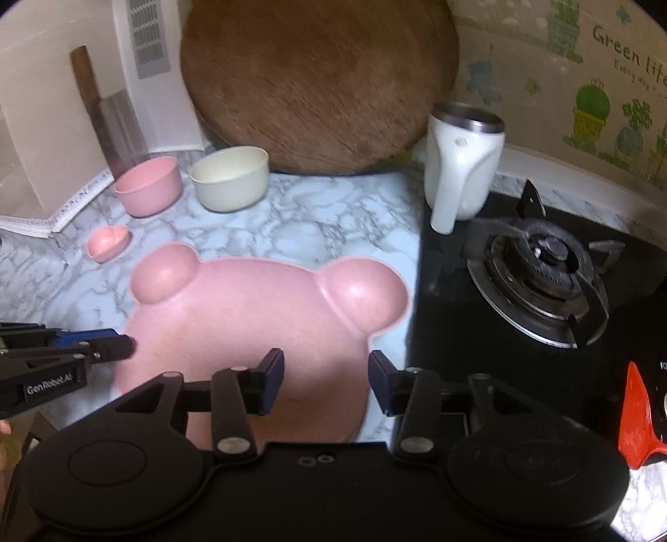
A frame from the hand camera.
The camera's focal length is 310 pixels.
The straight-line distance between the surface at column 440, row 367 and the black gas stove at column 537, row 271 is 14.0 cm.
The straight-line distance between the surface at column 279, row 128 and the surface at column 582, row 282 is 42.2 cm.
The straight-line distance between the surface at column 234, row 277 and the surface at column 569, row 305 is 32.7 cm.
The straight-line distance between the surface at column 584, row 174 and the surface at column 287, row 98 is 53.7 cm.
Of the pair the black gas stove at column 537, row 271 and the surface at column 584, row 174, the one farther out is the surface at column 584, row 174.
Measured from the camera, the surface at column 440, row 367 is 23.6 cm away.
